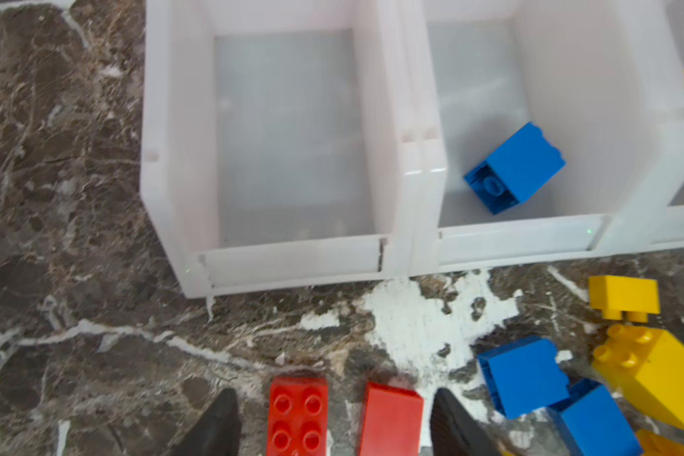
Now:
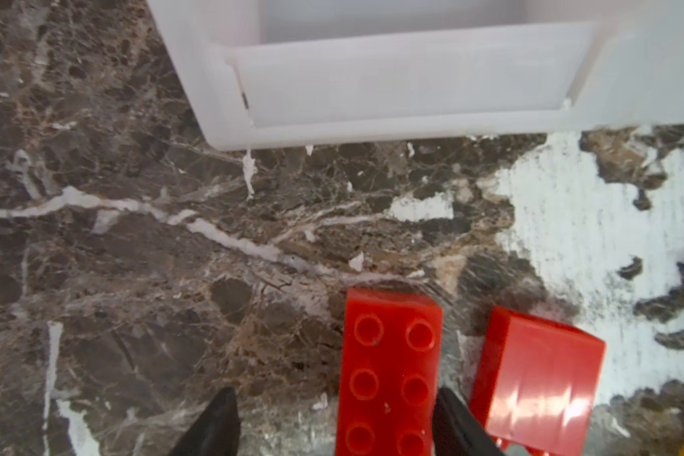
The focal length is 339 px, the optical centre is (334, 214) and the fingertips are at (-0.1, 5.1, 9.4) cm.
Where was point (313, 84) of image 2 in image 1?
[246, 267]
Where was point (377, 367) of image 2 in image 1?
[288, 428]
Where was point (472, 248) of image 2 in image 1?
[351, 344]
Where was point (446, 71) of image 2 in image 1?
[315, 259]
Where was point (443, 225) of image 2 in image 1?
[333, 331]
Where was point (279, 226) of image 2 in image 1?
[230, 338]
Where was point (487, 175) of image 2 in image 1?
[358, 298]
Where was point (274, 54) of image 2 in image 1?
[225, 254]
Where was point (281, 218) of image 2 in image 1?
[231, 332]
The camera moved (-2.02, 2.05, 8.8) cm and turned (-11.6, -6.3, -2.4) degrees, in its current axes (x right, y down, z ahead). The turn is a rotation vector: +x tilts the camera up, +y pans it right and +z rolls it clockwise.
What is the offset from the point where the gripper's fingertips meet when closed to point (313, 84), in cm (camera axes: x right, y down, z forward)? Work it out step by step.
Match in image 1: (246, 267)
Lens distortion: small, but non-square pixels can throw off triangulation
Depth by eye ≈ 9.1 cm
Right of the camera ≈ -0.5 cm
Down from the camera ≈ -3.3 cm
Offset = (right, down, depth) - fingertips = (-0.5, -3.3, 9.1) - (-0.1, 5.1, 9.4) = (-0.4, -8.4, -0.3) cm
Would the fingertips close on that exact spot? no
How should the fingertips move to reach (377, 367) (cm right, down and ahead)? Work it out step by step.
Match in image 1: (288, 428)
Lens distortion: small
Without the rotation = (288, 428) rotated by (11.6, 6.3, 2.4) degrees = (322, 339)
Parallax in x = 322 - 377 = -55 px
Pixels from centre = 322 - 334 = -12 px
Depth = (focal length · move right - pixels from centre · move ahead) / parallax = (339 · (-2.02) - (-12) · 8.8) / (-55) = (-684.78 - (-105.6)) / (-55) = -579.18 / (-55) = 10.5 cm
Right of the camera ≈ 1.4 cm
Down from the camera ≈ 4.4 cm
Offset = (right, down, depth) - fingertips = (1.4, 4.4, 10.5) - (-0.1, 5.1, 9.4) = (1.5, -0.7, 1.1) cm
Would the fingertips close on that exact spot? maybe
